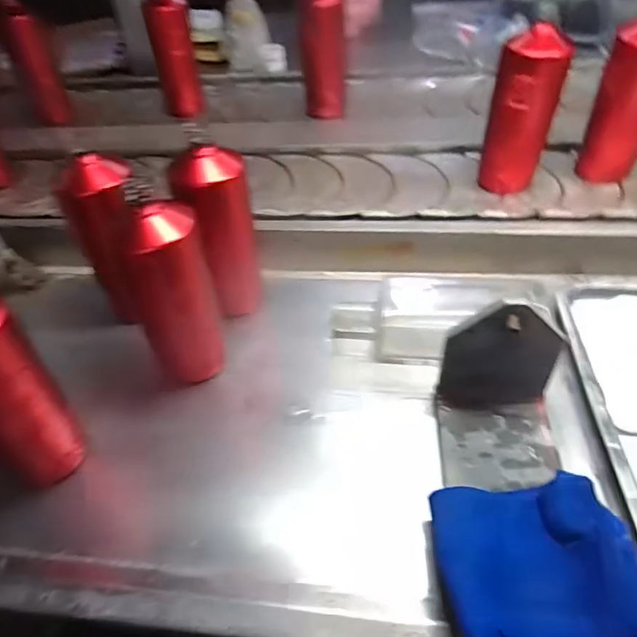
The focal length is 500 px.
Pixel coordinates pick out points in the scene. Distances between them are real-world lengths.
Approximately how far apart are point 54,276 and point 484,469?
2.047 feet

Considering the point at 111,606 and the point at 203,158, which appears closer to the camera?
the point at 111,606

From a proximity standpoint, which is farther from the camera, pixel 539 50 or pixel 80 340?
pixel 80 340

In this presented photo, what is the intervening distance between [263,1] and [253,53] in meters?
1.008

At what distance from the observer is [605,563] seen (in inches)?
13.33

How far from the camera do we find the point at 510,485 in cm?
41.5

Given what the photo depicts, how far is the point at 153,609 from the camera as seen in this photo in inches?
14.13

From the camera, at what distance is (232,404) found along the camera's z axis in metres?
0.608

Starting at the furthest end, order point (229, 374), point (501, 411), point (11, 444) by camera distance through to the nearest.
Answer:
point (229, 374) → point (501, 411) → point (11, 444)

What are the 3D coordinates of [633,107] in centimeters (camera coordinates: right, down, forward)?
(38.6, -25.7, 64.7)

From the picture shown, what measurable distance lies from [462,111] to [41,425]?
843 millimetres

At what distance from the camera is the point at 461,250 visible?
64.1 centimetres

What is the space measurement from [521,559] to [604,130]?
57.7 centimetres

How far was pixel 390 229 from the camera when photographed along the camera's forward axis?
67.2cm

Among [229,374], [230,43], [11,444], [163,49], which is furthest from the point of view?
[230,43]

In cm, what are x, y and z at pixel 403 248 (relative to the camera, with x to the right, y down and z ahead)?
(10.8, -8.8, 65.3)

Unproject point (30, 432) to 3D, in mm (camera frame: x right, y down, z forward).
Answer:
(-245, 96, 411)

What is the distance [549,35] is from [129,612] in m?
0.728

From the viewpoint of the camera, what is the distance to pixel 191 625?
1.141ft

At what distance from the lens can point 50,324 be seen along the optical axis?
699 millimetres

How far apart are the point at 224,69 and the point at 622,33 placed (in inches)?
34.92

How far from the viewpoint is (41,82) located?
38.96 inches
